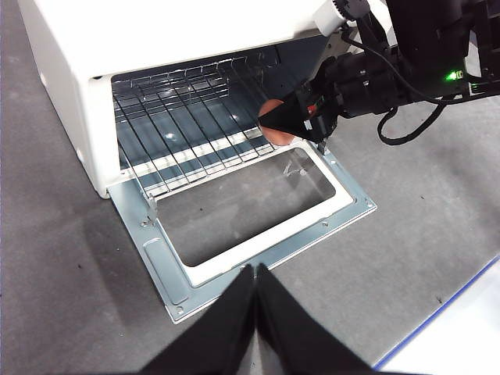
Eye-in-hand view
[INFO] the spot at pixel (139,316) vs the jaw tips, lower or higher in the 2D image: lower
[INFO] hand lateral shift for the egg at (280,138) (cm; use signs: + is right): 2.8
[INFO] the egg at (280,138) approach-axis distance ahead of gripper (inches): 12.7
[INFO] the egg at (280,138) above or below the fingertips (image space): above
